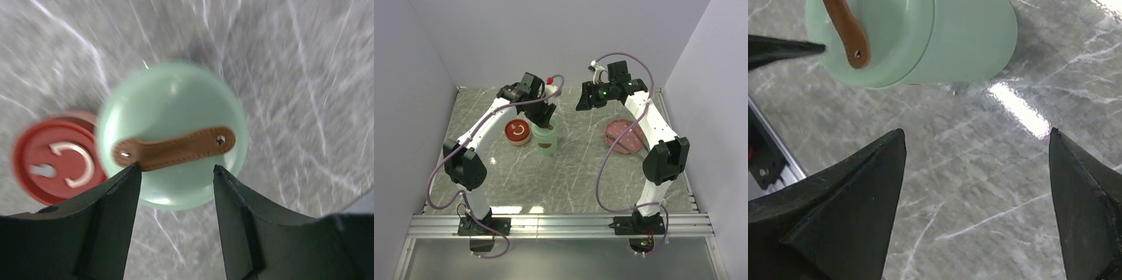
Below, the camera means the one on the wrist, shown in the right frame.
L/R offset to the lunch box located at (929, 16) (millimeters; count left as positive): 34
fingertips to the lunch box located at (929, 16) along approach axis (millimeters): 117
